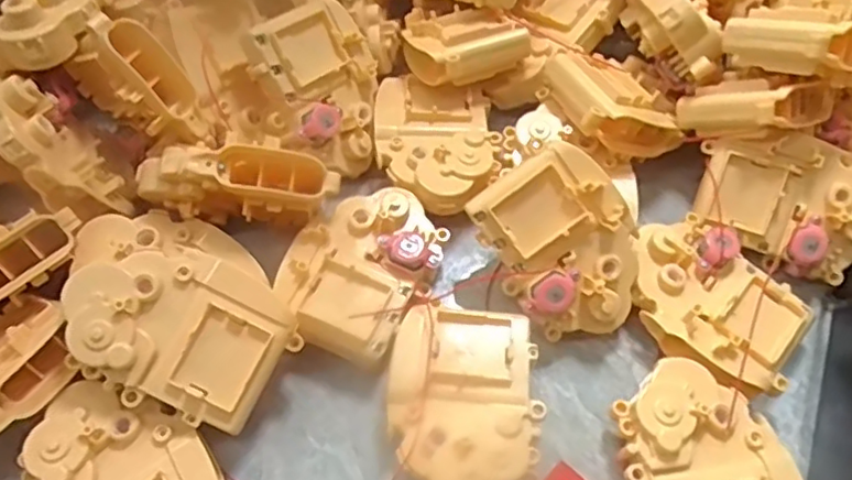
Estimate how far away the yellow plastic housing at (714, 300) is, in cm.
35.3
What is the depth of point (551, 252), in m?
0.338
